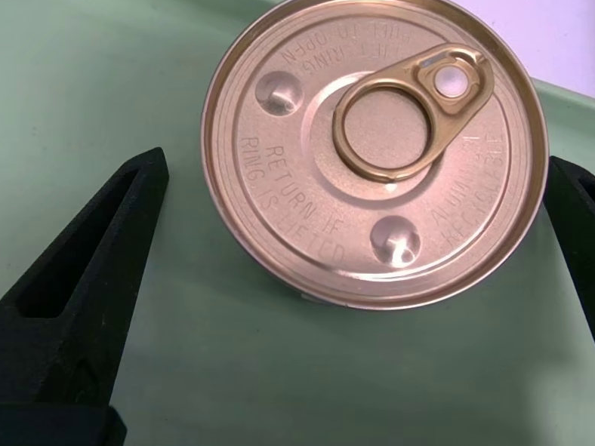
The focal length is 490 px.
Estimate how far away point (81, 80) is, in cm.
13.2
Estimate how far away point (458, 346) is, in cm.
11.9
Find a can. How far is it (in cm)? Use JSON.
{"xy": [375, 136], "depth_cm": 9.6}
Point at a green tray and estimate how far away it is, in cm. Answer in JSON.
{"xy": [26, 42], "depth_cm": 13.4}
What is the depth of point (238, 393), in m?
0.113
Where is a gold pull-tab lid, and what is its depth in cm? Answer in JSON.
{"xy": [445, 76], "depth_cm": 9.9}
